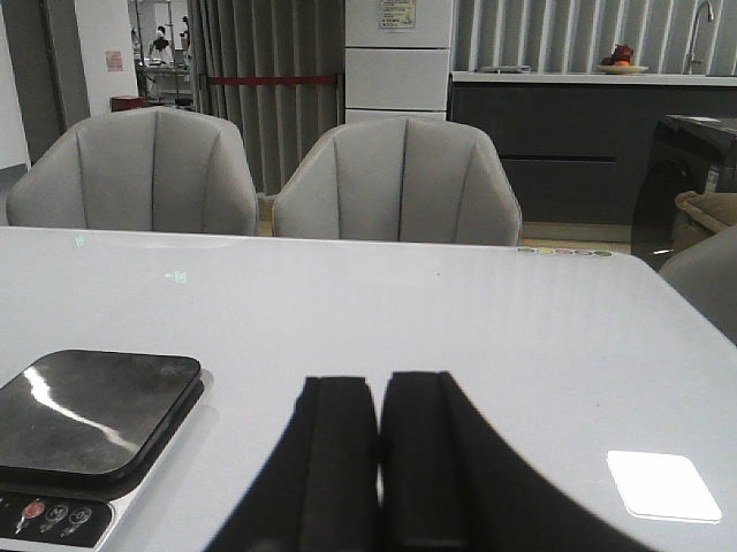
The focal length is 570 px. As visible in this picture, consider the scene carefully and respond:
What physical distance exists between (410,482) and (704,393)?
0.504m

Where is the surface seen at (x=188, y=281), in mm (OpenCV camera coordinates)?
(-228, 24, 731)

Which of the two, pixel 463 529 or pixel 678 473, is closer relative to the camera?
pixel 463 529

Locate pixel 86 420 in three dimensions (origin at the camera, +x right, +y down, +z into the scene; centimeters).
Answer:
(-19.0, 10.8, 39.0)

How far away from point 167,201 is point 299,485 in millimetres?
1200

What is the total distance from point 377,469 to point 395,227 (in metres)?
1.085

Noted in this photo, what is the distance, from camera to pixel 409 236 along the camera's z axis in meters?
1.166

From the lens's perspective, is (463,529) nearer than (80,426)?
Yes

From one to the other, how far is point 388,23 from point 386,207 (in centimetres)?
213.6

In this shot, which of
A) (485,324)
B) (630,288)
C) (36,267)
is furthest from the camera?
(36,267)

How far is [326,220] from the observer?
1.144 meters

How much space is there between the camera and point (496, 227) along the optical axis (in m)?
1.031

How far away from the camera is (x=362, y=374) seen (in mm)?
516

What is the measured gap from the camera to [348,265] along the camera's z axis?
31.31 inches

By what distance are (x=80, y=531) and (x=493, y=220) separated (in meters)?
0.852

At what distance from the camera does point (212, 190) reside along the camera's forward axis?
114.0 cm

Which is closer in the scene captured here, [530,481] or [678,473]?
[530,481]

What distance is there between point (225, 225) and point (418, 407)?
1.056 metres

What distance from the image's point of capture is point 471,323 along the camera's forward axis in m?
0.621

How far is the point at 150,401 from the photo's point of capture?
0.409 m

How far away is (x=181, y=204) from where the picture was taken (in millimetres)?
1189

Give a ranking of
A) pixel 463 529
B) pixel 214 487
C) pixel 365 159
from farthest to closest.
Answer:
1. pixel 365 159
2. pixel 214 487
3. pixel 463 529

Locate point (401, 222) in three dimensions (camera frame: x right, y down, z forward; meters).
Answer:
(0.075, -0.083, 1.172)
